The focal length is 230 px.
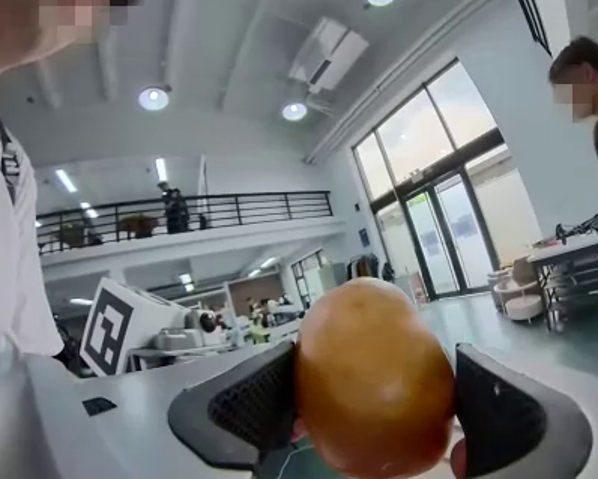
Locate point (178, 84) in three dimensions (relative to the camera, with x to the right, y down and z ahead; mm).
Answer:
(-2897, -3353, 4516)

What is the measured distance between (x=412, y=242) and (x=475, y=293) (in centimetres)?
168.0

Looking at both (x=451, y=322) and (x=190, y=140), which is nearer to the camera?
(x=451, y=322)

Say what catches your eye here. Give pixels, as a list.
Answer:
- food (371, 376)

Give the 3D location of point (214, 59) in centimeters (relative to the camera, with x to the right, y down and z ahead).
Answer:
(-197.8, -364.7, 408.3)

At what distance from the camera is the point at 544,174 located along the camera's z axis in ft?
6.130

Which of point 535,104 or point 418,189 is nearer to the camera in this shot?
point 535,104

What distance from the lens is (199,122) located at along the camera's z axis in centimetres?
552.9

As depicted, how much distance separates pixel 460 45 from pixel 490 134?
176.9 centimetres

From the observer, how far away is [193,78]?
175.66 inches

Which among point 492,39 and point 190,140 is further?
point 190,140

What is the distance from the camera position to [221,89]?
16.224 feet

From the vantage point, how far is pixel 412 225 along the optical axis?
4.385 metres

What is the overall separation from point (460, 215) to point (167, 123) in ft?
22.792

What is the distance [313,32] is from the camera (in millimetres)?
3214

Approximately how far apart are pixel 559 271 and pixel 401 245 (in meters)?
3.349

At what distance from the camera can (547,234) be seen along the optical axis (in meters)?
1.941

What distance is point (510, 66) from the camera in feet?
6.273
